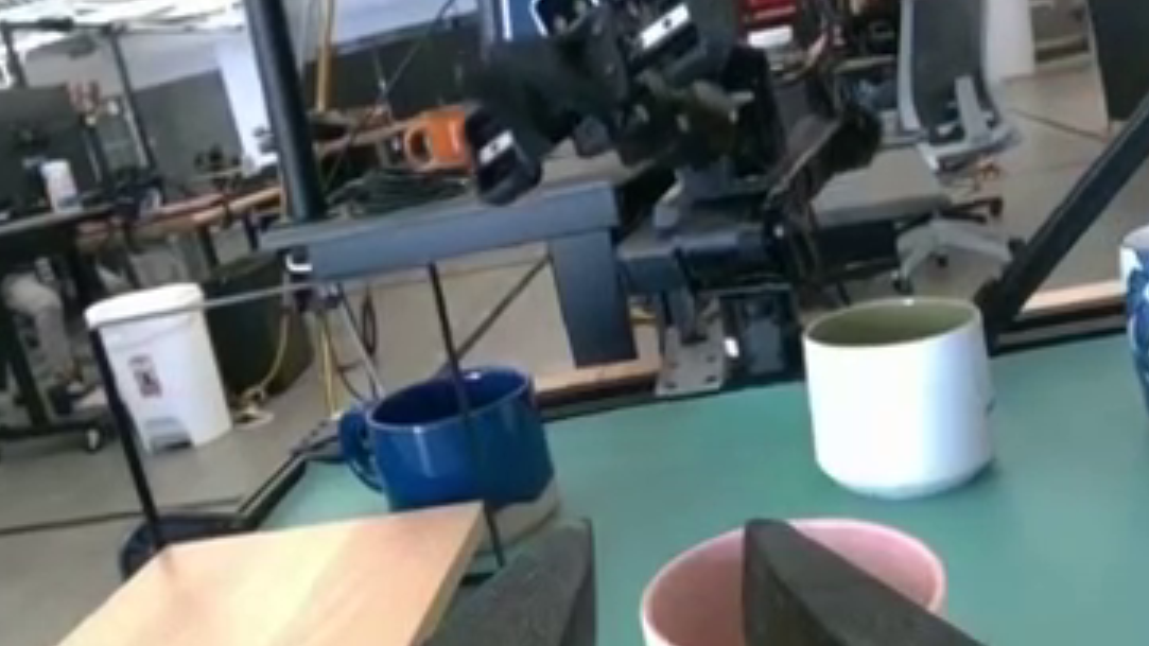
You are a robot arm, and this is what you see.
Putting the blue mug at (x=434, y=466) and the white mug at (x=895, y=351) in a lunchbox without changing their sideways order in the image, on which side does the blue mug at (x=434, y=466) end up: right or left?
left

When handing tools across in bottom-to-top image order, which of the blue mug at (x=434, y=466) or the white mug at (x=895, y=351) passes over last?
the white mug

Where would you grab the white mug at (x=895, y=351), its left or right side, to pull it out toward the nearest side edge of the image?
right

